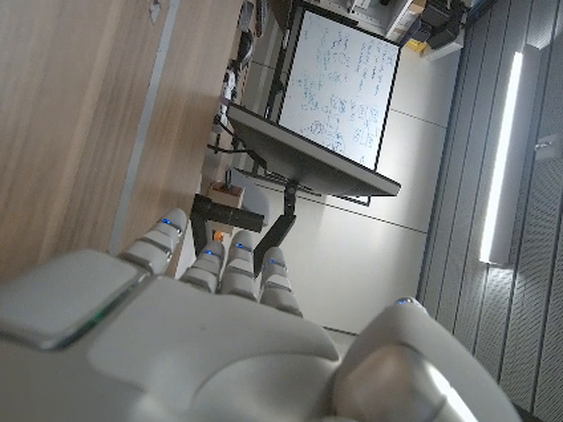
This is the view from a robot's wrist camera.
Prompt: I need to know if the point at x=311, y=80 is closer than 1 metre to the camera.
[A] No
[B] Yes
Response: [A] No

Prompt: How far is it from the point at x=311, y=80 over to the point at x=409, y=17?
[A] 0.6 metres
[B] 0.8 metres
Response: [B] 0.8 metres

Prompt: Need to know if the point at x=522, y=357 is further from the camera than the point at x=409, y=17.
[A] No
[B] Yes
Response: [A] No

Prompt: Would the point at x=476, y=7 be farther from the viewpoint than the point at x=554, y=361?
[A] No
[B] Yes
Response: [B] Yes

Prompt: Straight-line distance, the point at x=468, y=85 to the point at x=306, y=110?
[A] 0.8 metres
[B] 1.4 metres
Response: [B] 1.4 metres

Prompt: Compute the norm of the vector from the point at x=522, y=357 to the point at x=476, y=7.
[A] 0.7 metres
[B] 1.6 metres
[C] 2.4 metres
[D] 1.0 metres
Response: [C] 2.4 metres

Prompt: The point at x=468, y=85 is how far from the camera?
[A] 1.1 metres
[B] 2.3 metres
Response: [B] 2.3 metres

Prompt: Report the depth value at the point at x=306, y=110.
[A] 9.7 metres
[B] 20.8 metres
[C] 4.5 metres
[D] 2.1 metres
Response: [D] 2.1 metres

